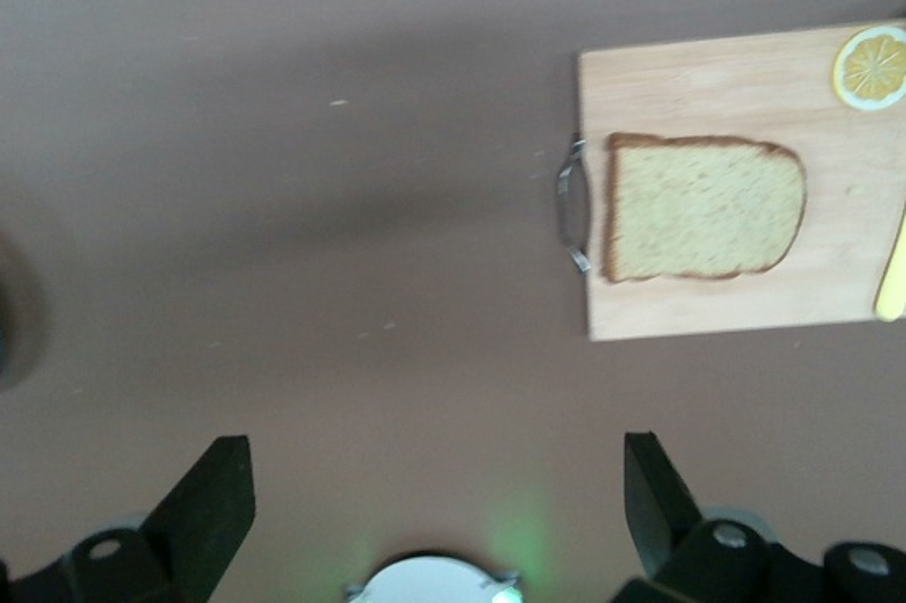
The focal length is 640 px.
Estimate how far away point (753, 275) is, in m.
0.505
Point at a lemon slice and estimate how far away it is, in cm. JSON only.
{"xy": [877, 66], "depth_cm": 43.7}
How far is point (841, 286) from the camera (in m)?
0.508
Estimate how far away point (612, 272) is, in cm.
50.5
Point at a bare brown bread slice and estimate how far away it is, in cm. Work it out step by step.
Pixel: (704, 205)
Endpoints: (605, 207), (801, 214)
Size in pixels = √((801 - 605)² + (214 - 207)²) = 196 px
Actual size ≈ 15.1 cm
Distance = focal length · actual size / size in pixels = 640 · 15.1 / 196 = 49.3 cm
